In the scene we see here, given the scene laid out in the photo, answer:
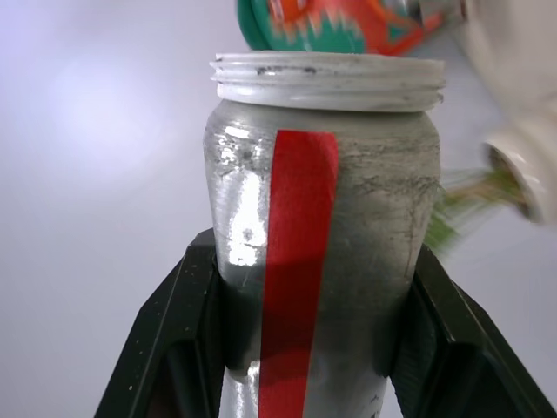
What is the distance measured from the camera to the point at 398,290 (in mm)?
65

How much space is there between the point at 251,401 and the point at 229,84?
0.221ft

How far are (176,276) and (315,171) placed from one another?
3.5 cm

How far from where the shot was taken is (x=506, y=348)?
0.059m

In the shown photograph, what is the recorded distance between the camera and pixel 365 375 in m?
0.072

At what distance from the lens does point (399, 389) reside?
75mm

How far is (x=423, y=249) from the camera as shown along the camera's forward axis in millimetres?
78

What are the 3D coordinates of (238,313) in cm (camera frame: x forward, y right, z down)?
(6.8, -0.8, 2.1)

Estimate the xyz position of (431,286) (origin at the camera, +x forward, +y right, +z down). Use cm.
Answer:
(6.7, 3.0, 1.6)

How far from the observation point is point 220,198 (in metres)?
0.064

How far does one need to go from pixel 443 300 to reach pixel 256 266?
0.118 feet

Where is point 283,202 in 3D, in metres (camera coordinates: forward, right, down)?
(0.058, 0.001, -0.001)

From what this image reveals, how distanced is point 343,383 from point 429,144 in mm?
51

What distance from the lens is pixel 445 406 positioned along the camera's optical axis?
6.3cm

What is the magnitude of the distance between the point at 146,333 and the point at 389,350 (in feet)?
0.163

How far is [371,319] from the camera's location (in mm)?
65

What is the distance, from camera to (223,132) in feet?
0.205

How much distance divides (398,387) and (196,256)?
2.12 inches
